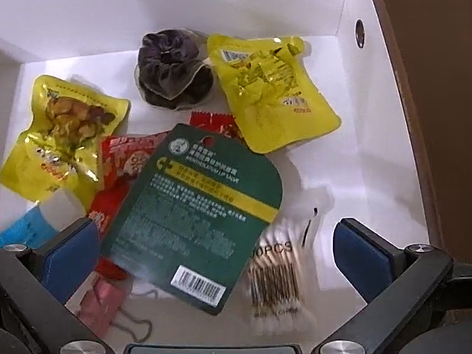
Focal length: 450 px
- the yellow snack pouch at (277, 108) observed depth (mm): 314
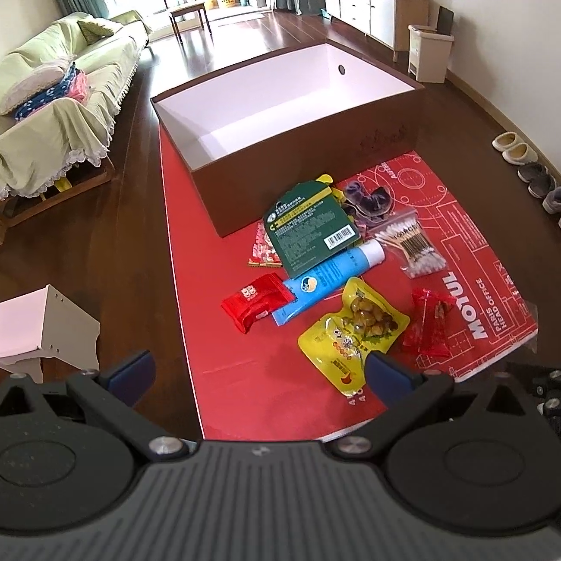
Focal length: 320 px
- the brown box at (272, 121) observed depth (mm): 520
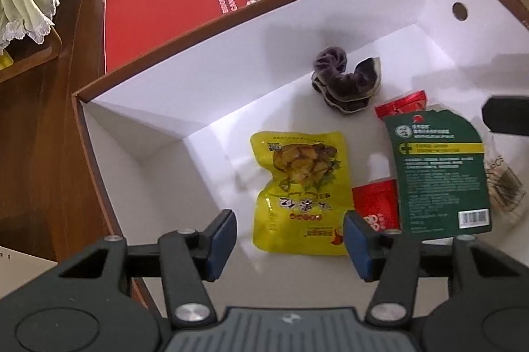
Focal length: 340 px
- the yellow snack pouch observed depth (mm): 249
